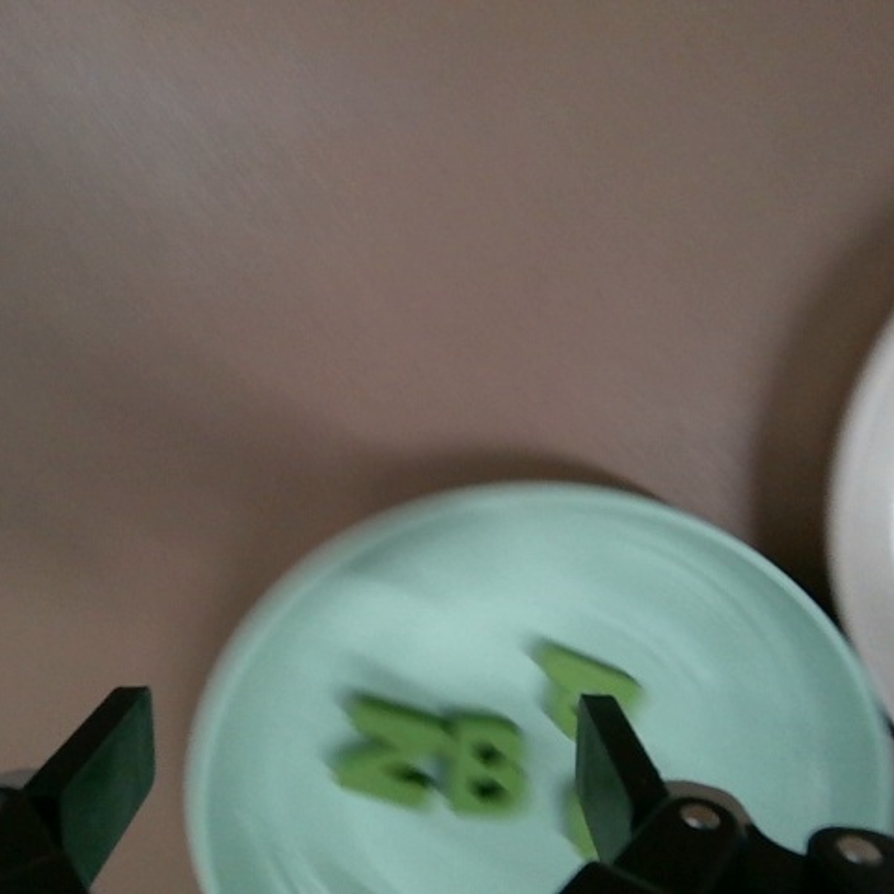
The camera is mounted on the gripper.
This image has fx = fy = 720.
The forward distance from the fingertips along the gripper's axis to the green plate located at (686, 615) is 47 mm.
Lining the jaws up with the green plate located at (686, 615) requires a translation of 90 mm right and 11 mm up.
